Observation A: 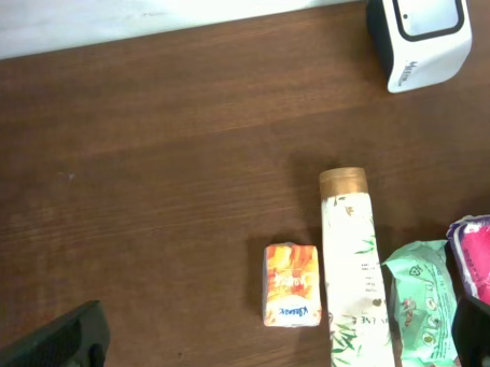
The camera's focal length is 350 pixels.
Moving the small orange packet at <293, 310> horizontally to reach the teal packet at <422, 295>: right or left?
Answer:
right
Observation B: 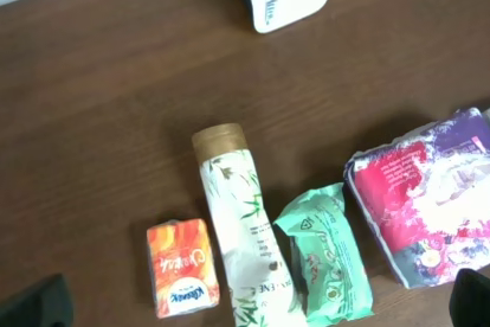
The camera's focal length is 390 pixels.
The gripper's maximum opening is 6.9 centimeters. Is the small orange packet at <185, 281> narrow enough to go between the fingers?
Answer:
yes
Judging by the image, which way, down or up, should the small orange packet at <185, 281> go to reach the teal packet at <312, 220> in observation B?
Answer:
up
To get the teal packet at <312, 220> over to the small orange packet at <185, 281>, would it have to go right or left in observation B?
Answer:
left
